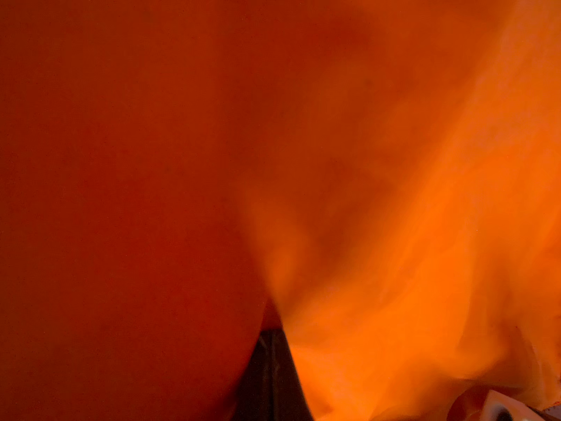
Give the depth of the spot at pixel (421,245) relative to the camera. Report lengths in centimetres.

Roughly 10.4cm

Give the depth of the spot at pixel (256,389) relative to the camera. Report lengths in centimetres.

Roughly 6.6cm

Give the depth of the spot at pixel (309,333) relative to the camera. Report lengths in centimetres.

Roughly 10.2cm

